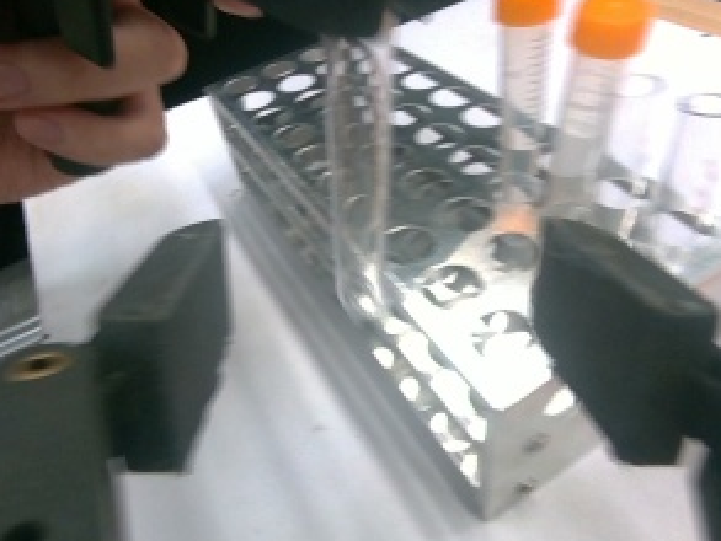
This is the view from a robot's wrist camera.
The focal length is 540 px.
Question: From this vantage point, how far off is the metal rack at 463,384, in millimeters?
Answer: Approximately 147 mm.

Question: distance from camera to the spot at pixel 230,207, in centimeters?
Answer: Approximately 33.3 cm.

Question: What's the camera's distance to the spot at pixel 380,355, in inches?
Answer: Approximately 8.8 in.

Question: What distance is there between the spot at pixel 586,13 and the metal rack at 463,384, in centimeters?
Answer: Approximately 11.2 cm.

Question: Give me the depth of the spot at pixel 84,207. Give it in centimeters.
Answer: Approximately 35.5 cm.

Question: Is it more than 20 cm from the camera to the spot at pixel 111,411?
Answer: No.

